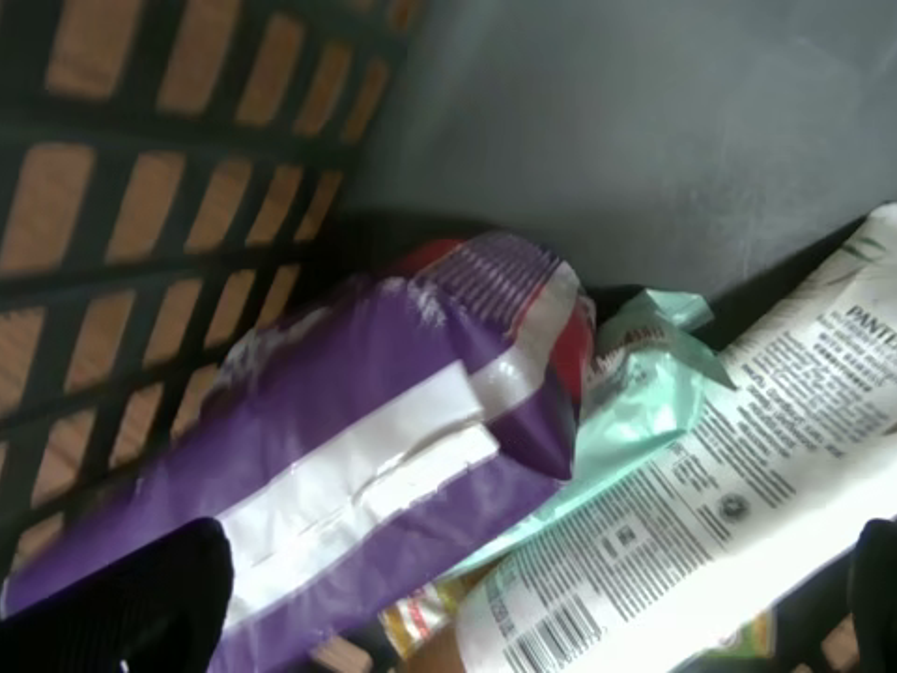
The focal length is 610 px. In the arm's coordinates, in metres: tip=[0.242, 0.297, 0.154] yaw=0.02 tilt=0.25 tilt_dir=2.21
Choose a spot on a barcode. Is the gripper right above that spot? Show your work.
Barcode: at (567, 632)
Spot straight below the gripper: (536, 505)
Gap right in the picture ≈ 0.004 m
Gap up in the picture ≈ -0.060 m
Picture right, in the arm's axes = (cos(yaw), sin(yaw)) = (cos(0.02), sin(0.02)) = (1.000, 0.020)
Picture up, in the arm's axes = (-sin(yaw), cos(yaw)) = (-0.020, 1.000)
Move = gap right * picture right + gap up * picture up = 0.004 * (1.000, 0.020) + (-0.060) * (-0.020, 1.000) = (0.005, -0.060) m
New position = tip + move = (0.242, 0.297) + (0.005, -0.060) = (0.247, 0.237) m
Distance to move = sqrt(0.005^2 + (-0.060)^2) = 0.060 m
Lined up (within 0.02 m)? 0.060 >= 0.02, so no
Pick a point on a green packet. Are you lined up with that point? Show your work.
Green packet: at (658, 367)
Spot straight below the gripper: (536, 505)
Gap right in the picture ≈ 0.023 m
Gap up in the picture ≈ 0.012 m
Picture right, in the arm's axes = (cos(yaw), sin(yaw)) = (cos(0.02), sin(0.02)) = (1.000, 0.020)
Picture up, in the arm's axes = (-sin(yaw), cos(yaw)) = (-0.020, 1.000)
Move = gap right * picture right + gap up * picture up = 0.023 * (1.000, 0.020) + 0.012 * (-0.020, 1.000) = (0.023, 0.012) m
New position = tip + move = (0.242, 0.297) + (0.023, 0.012) = (0.265, 0.309) m
Distance to move = sqrt(0.023^2 + 0.012^2) = 0.026 m
Lined up (within 0.02 m)? 0.026 >= 0.02, so no
